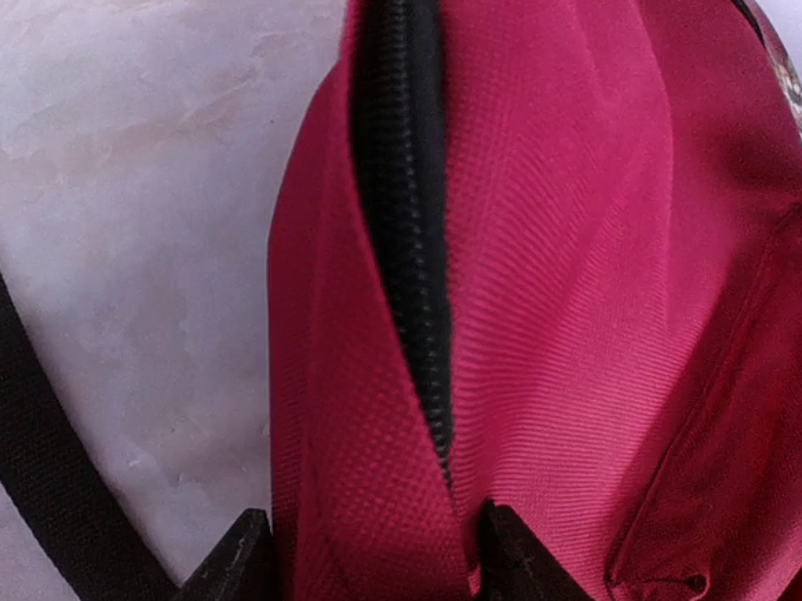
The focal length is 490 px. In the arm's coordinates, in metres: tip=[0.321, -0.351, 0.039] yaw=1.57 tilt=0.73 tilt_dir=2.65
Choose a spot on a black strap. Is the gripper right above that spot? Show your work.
Black strap: at (76, 521)
Going straight down, the gripper lands at: (332, 498)
Gap right in the image: about -0.067 m
Gap up in the image: about -0.005 m
Image right, in the arm's axes = (cos(yaw), sin(yaw)) = (cos(1.57), sin(1.57)) = (0.001, 1.000)
Image up, in the arm's axes = (-sin(yaw), cos(yaw)) = (-1.000, 0.001)
Move = gap right * image right + gap up * image up = -0.067 * (0.001, 1.000) + (-0.005) * (-1.000, 0.001) = (0.005, -0.067) m
Target = tip + move = (0.321, -0.351) + (0.005, -0.067) = (0.326, -0.418) m
Distance to move = sqrt(0.005^2 + (-0.067)^2) = 0.067 m
Lined up (within 0.02 m)? 0.067 >= 0.02, so no
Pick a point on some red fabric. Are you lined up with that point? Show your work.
Red fabric: at (627, 177)
Going straight down, the gripper lands at: (332, 498)
Gap right in the image: about 0.060 m
Gap up in the image: about 0.079 m
Image right, in the arm's axes = (cos(yaw), sin(yaw)) = (cos(1.57), sin(1.57)) = (0.001, 1.000)
Image up, in the arm's axes = (-sin(yaw), cos(yaw)) = (-1.000, 0.001)
Move = gap right * image right + gap up * image up = 0.060 * (0.001, 1.000) + 0.079 * (-1.000, 0.001) = (-0.079, 0.060) m
Target = tip + move = (0.321, -0.351) + (-0.079, 0.060) = (0.242, -0.291) m
Distance to move = sqrt((-0.079)^2 + 0.060^2) = 0.099 m
Lined up (within 0.02 m)? 0.099 >= 0.02, so no
